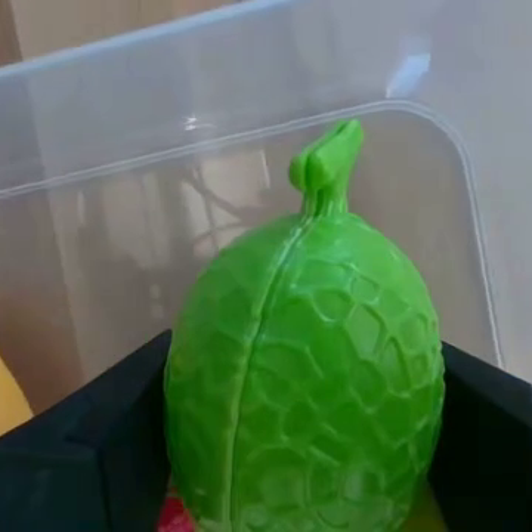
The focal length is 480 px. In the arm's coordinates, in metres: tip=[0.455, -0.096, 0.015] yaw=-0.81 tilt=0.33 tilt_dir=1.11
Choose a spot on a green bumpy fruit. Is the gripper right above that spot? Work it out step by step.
Green bumpy fruit: pixel (305, 392)
Spot straight below the gripper: (292, 349)
Gap right in the image ≈ 0.003 m
Gap up in the image ≈ 0.003 m
Image right, in the arm's axes = (cos(yaw), sin(yaw)) = (cos(-0.81), sin(-0.81)) = (0.689, -0.724)
Image up, in the arm's axes = (-sin(yaw), cos(yaw)) = (0.724, 0.689)
Move = gap right · image right + gap up · image up = 0.003 · (0.689, -0.724) + 0.003 · (0.724, 0.689) = (0.004, 0.000) m
Target = tip + move = (0.455, -0.096) + (0.004, 0.000) = (0.459, -0.096) m
Distance to move = √(0.004² + 0.000²) = 0.004 m
Lined up (within 0.02 m)? 0.004 < 0.02, so yes
